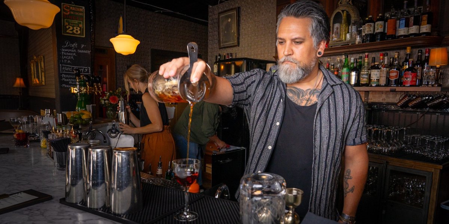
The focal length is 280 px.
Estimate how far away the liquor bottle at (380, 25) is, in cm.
289.6
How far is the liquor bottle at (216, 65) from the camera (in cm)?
485.5
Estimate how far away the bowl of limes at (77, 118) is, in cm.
285.2
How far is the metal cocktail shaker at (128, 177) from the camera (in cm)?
95.2
